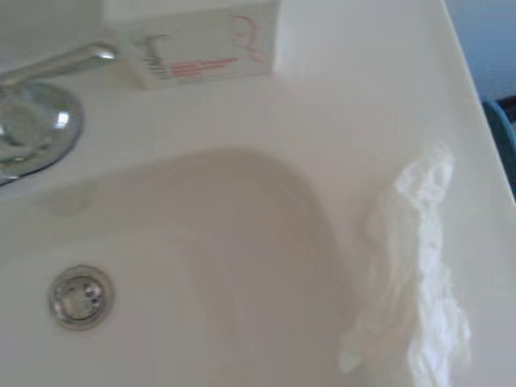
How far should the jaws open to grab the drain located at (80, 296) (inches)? Close to 2.1 in.
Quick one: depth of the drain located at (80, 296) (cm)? About 39.3 cm from the camera.
